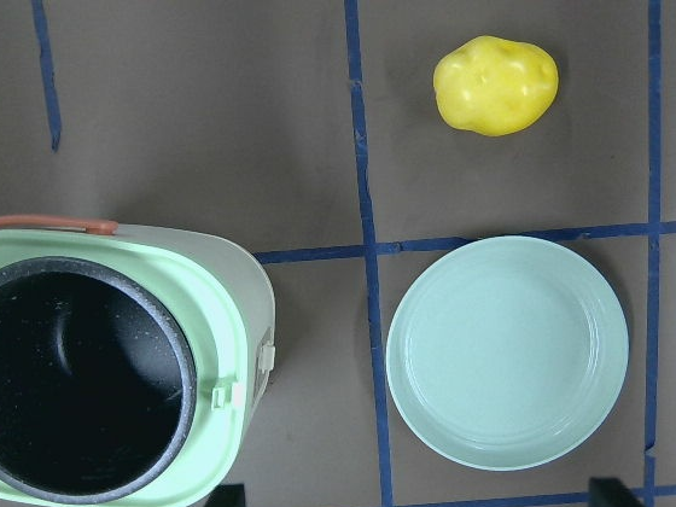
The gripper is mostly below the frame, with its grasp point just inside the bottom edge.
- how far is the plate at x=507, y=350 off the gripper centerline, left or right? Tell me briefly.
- Roughly 10.3 centimetres to the right for the plate.
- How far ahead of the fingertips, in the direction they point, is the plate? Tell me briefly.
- 31.8 centimetres along the approach axis.
